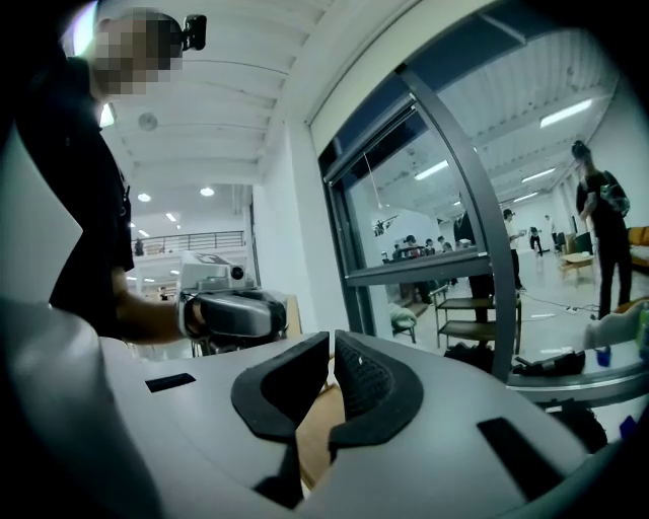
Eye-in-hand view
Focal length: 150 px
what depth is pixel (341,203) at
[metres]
I'd say 1.162m.
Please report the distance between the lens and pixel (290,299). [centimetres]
Estimated at 138.0cm.
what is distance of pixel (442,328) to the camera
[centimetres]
About 115.2cm from the camera.
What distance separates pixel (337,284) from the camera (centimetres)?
That's 109.0cm.
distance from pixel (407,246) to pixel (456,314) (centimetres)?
Roughly 106.3cm in a straight line.
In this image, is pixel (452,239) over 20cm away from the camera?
Yes.
